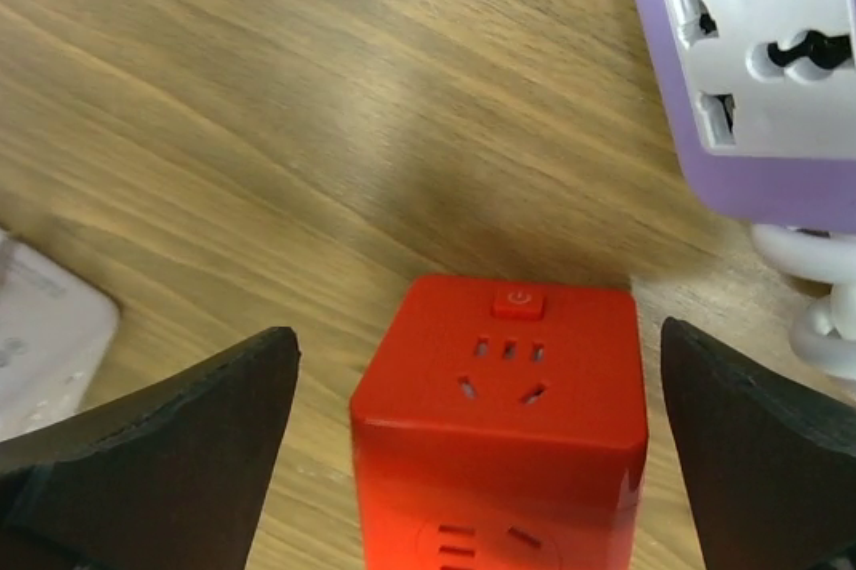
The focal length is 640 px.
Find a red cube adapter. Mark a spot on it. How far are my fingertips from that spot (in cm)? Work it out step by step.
Where the fingertips would meet: pixel (476, 336), depth ≈ 14.9 cm
Red cube adapter: pixel (498, 405), depth ≈ 12.2 cm
Forward = object depth − fingertip depth = 12.2 − 14.9 = -2.7 cm
Right of the fingertips ≈ 0.5 cm
Down from the fingertips ≈ 1.0 cm
Total distance = √(forward² + right² + down²) = √((-2.7)² + 0.5² + 1.0²) = 2.9 cm
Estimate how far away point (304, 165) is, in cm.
16.4
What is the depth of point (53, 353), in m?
0.169
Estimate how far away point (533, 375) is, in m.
0.131
